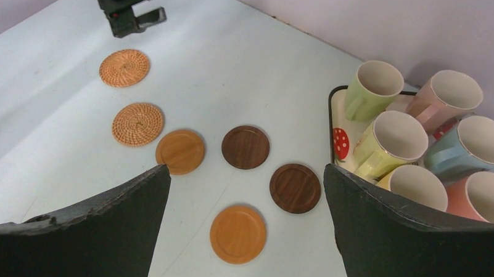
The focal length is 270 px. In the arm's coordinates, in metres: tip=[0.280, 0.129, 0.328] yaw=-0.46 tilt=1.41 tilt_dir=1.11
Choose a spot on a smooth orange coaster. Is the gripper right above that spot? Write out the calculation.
Smooth orange coaster: at (238, 234)
Going straight down, the gripper lands at: (242, 248)
Offset right in the image ≈ -0.008 m
Offset up in the image ≈ 0.022 m
Image right, in the arm's axes = (cos(yaw), sin(yaw)) = (cos(-0.46), sin(-0.46)) = (0.896, -0.444)
Image up, in the arm's axes = (-sin(yaw), cos(yaw)) = (0.444, 0.896)
Move = offset right × image right + offset up × image up = -0.008 × (0.896, -0.444) + 0.022 × (0.444, 0.896) = (0.003, 0.023) m
Goal = tip + move = (0.280, 0.129) + (0.003, 0.023) = (0.283, 0.152) m
Distance to move = √(0.003² + 0.023²) = 0.023 m
Lined up (within 0.02 m)? 0.023 ≥ 0.02, so no
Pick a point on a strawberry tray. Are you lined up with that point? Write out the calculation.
Strawberry tray: at (335, 114)
Going straight down, the gripper lands at: (242, 248)
Offset right in the image ≈ 0.186 m
Offset up in the image ≈ 0.255 m
Image right, in the arm's axes = (cos(yaw), sin(yaw)) = (cos(-0.46), sin(-0.46)) = (0.896, -0.444)
Image up, in the arm's axes = (-sin(yaw), cos(yaw)) = (0.444, 0.896)
Move = offset right × image right + offset up × image up = 0.186 × (0.896, -0.444) + 0.255 × (0.444, 0.896) = (0.280, 0.146) m
Goal = tip + move = (0.280, 0.129) + (0.280, 0.146) = (0.560, 0.275) m
Distance to move = √(0.280² + 0.146²) = 0.316 m
Lined up (within 0.02 m)? 0.316 ≥ 0.02, so no
